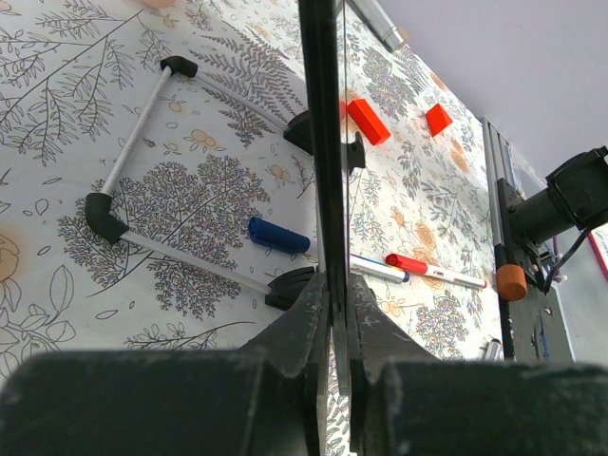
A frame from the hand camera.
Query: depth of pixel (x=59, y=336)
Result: About 17.0 cm.
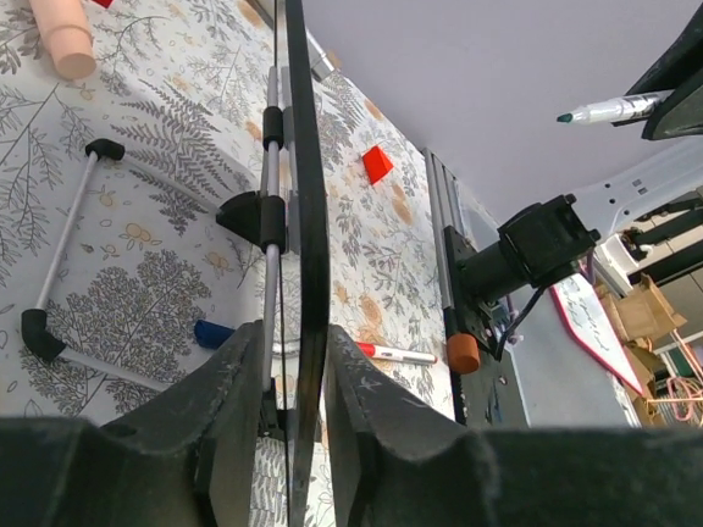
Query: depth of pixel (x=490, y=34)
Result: About 79.2 cm.
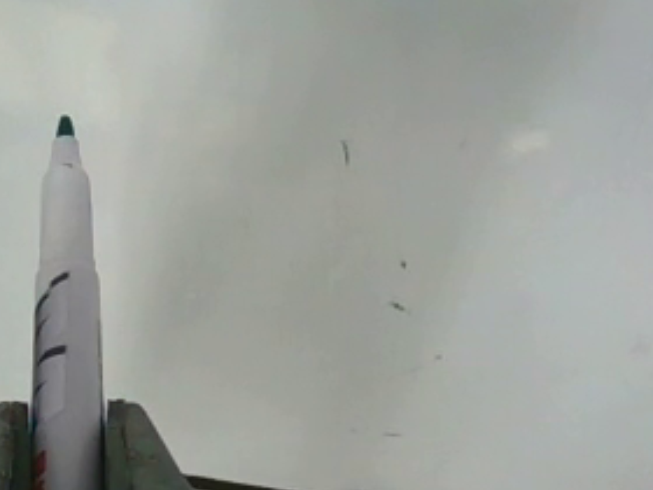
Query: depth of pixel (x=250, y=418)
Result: About 31.5 cm.
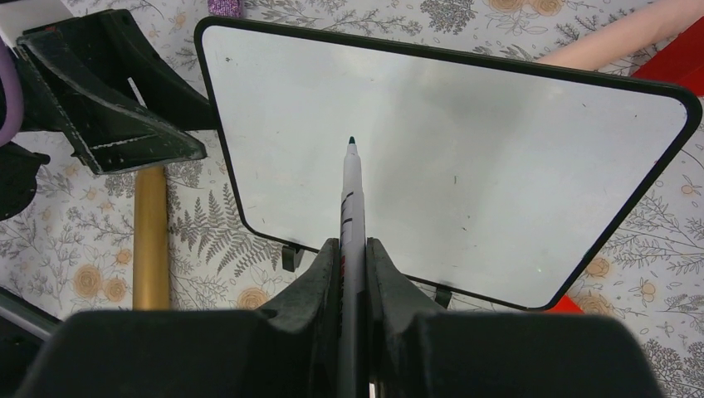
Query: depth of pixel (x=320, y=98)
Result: About 24.6 cm.
